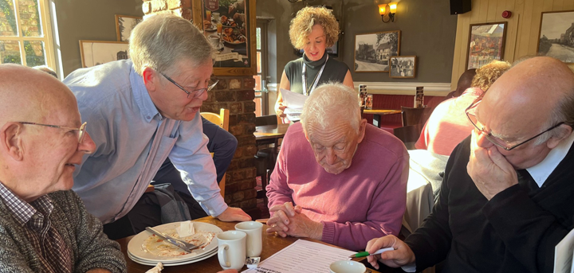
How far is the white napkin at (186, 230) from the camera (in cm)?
131.7
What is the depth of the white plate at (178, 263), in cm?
112.1
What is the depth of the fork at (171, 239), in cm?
121.2
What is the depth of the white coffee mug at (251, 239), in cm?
116.1
